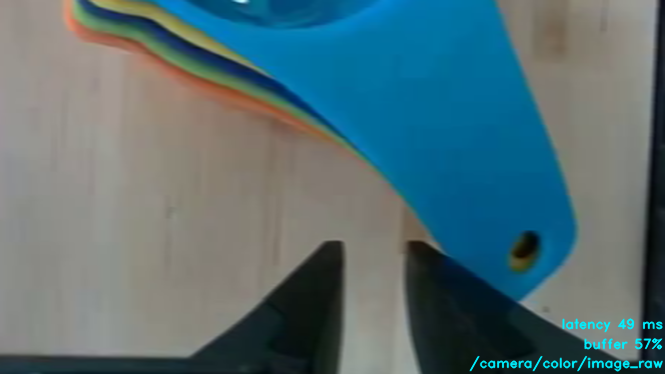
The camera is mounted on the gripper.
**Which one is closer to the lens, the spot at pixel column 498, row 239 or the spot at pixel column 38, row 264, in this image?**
the spot at pixel column 498, row 239

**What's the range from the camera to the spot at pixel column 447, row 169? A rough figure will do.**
0.09 metres

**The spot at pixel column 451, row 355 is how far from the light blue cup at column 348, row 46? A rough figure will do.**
0.05 metres

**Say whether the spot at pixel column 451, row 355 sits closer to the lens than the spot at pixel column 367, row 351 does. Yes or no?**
yes

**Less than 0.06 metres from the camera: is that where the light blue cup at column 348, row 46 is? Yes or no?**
no

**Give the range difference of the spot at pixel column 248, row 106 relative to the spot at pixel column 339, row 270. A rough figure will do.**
0.05 metres

